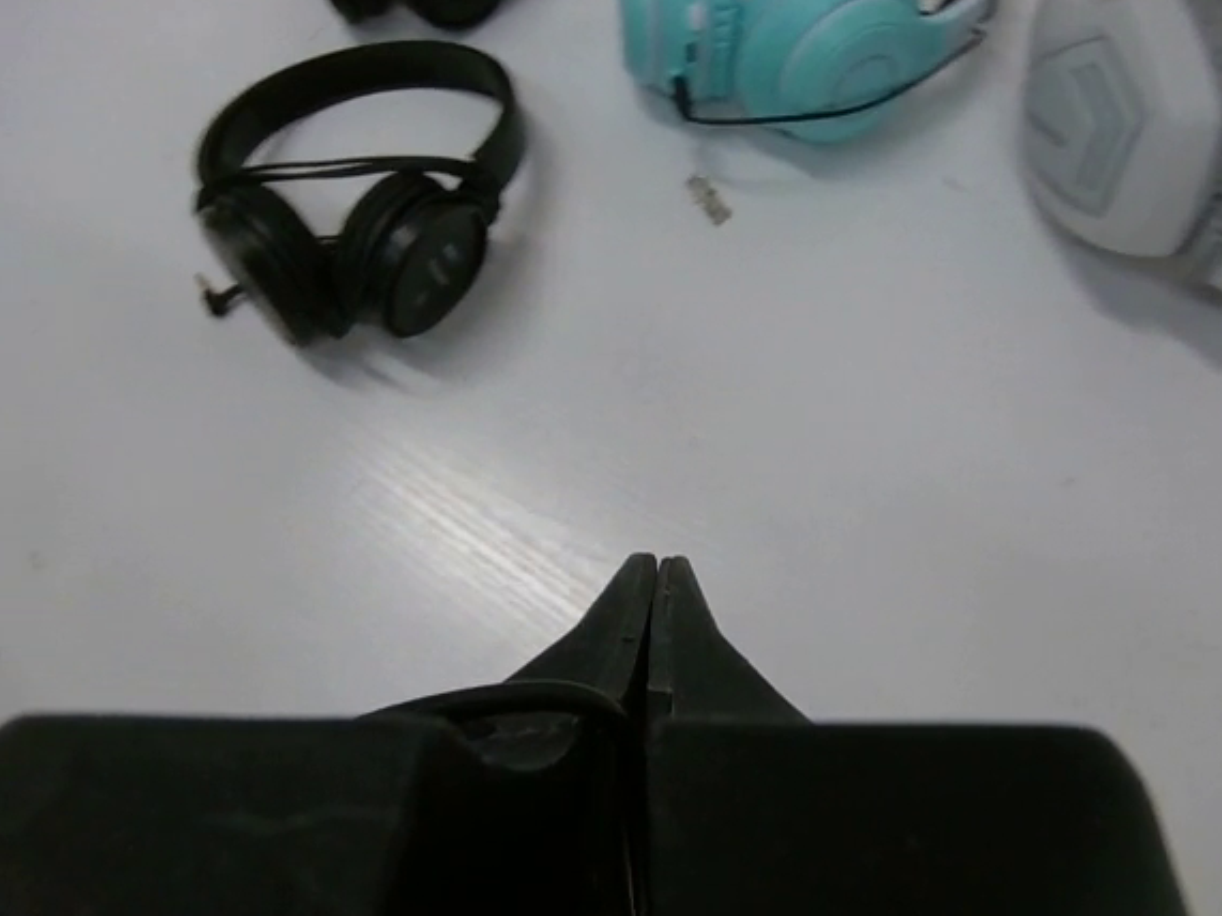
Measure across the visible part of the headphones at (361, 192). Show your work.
True span ≈ 12.8 cm
Endpoints: (197, 202), (509, 183)
Span in the image = √((509 - 197)² + (202 - 183)²) = 313 px
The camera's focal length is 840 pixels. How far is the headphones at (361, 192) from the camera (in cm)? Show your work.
Depth = focal length × true span / span in the image = 840 × 12.8 / 313 = 34.4 cm
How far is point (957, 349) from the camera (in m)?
0.365
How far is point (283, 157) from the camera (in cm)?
41.8
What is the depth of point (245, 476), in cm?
36.4
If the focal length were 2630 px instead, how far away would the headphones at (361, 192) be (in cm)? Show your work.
Depth = focal length × true span / span in the image = 2630 × 12.8 / 313 = 107.6 cm
